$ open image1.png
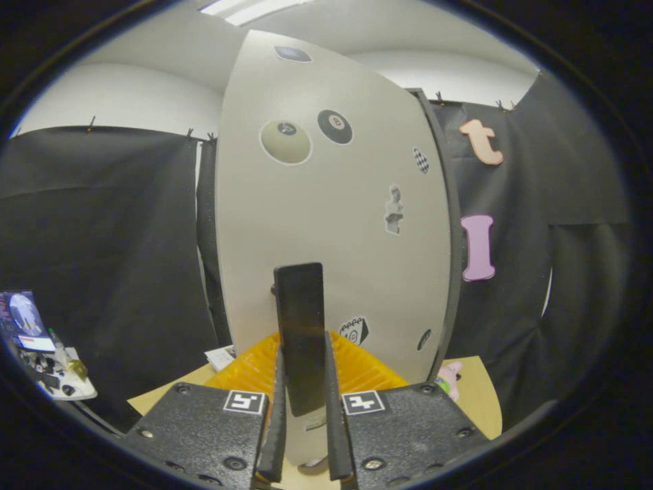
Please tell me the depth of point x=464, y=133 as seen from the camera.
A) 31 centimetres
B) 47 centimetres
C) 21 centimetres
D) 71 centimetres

D

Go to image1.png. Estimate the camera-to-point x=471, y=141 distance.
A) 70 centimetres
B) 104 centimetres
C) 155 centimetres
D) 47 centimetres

A

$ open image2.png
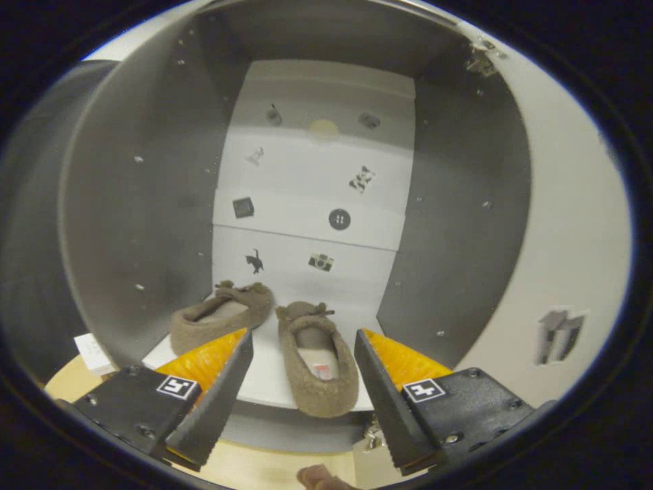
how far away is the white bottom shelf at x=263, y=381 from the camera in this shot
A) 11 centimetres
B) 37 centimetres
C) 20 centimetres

C

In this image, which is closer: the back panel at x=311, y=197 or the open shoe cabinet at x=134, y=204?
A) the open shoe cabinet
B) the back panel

A

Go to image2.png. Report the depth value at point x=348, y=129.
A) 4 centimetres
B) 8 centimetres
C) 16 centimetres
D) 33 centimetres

D

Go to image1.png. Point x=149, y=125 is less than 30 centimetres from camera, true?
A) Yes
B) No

B

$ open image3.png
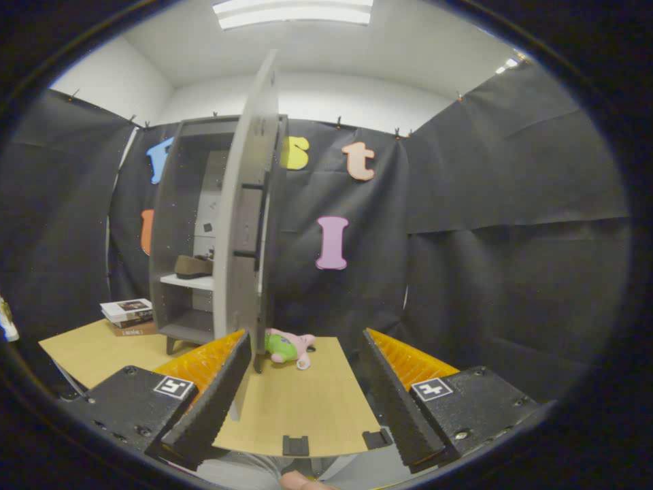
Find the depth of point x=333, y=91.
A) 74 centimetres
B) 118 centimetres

B

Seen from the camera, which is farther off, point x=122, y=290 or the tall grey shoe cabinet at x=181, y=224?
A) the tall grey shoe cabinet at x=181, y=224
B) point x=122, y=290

B

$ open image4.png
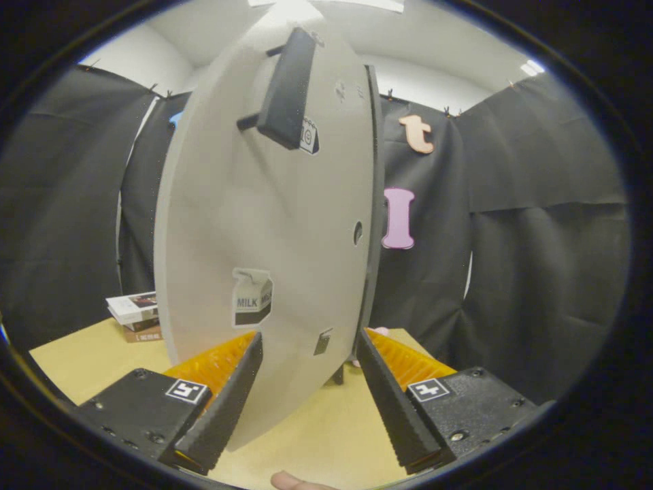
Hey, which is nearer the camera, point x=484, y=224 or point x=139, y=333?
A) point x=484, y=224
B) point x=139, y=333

B

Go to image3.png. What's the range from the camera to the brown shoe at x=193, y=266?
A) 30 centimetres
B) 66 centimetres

B

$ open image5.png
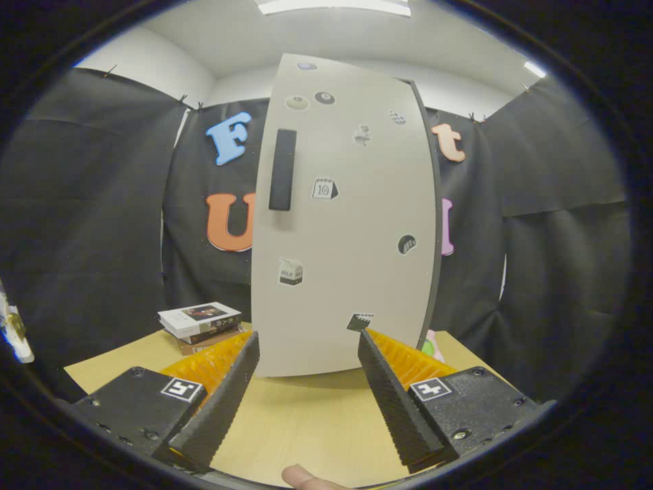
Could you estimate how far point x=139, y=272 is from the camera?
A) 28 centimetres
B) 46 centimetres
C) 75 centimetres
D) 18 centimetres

C

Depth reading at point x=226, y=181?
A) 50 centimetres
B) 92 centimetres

B

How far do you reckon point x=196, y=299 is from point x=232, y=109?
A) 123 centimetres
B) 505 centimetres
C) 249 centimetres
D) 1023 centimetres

A

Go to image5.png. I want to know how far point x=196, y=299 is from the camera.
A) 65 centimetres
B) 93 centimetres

B

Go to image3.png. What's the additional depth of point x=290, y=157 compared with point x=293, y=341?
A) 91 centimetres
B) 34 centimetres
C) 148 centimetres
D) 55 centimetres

B

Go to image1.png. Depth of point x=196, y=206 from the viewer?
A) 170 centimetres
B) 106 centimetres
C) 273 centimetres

B

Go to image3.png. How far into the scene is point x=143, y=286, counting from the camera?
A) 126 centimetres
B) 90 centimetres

B

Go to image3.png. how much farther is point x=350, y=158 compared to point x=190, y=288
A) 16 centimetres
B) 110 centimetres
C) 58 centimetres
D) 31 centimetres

D

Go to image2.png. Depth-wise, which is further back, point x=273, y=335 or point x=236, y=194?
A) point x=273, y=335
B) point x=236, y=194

B

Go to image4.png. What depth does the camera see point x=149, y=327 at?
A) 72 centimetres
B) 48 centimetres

B

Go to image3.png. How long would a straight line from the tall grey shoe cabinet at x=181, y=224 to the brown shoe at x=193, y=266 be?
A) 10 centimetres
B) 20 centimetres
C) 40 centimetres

B

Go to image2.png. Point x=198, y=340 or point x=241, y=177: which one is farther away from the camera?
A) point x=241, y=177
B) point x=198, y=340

A

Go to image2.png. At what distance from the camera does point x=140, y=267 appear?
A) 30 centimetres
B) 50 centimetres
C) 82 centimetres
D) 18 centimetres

D

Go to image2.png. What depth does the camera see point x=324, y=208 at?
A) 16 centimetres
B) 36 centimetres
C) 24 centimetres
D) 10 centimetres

B

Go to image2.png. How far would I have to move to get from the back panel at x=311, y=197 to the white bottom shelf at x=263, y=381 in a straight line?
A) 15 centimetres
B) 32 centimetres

B

